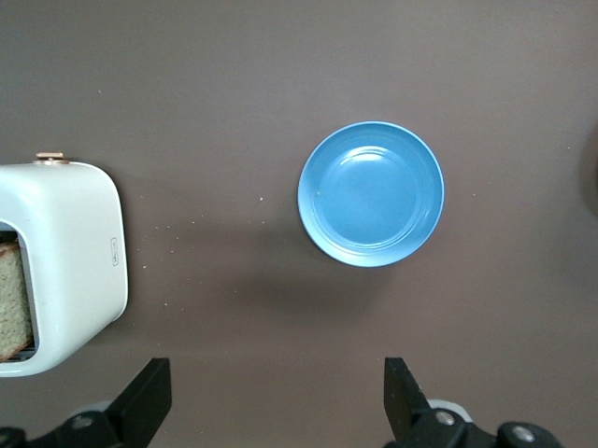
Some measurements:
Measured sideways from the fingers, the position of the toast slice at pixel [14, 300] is twenty-eight centimetres left.
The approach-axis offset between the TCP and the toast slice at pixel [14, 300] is nineteen centimetres.
